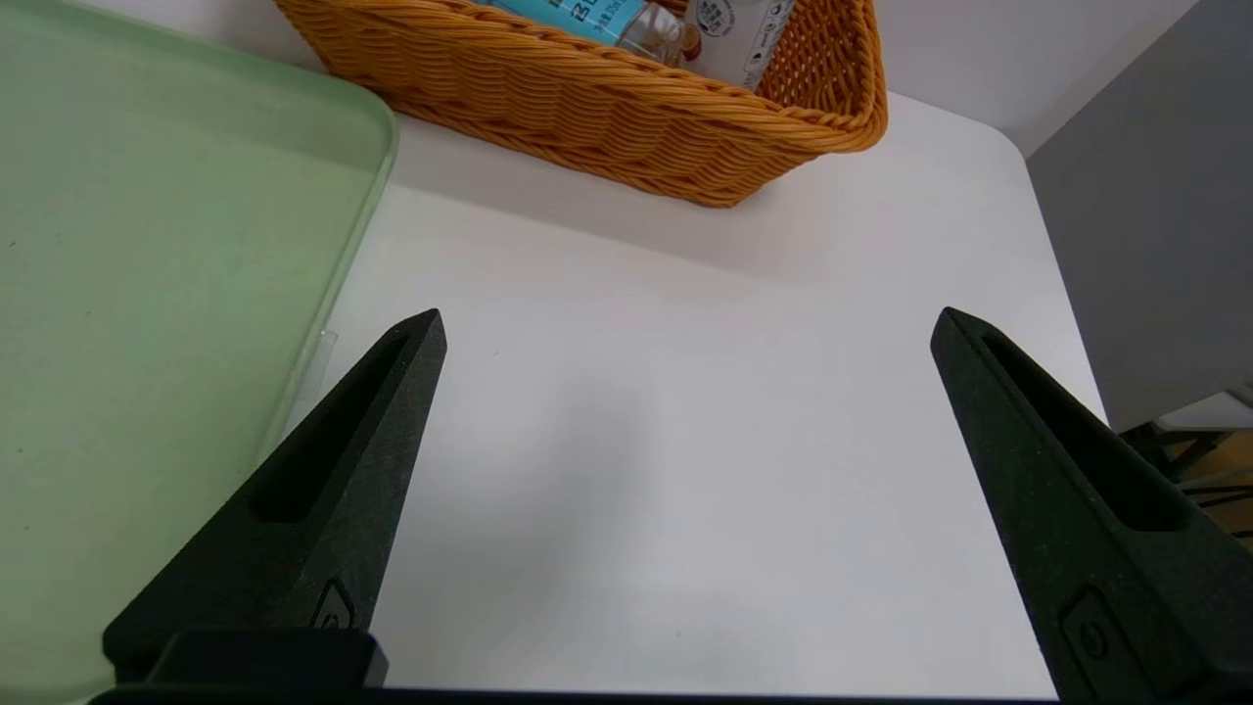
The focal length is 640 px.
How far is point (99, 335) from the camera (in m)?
0.225
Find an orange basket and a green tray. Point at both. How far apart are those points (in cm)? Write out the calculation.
Orange basket: at (476, 70), depth ≈ 27.0 cm
Green tray: at (198, 155), depth ≈ 27.2 cm
Offset in the image plane ≈ 12.6 cm
Depth offset = 27.2 - 27.0 = 0.2 cm
Straight-line distance = sqrt(offset in the image plane^2 + depth offset^2) = sqrt(12.6^2 + 0.2^2) = 12.6 cm
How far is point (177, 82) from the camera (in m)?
0.287
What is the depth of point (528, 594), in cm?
22.4
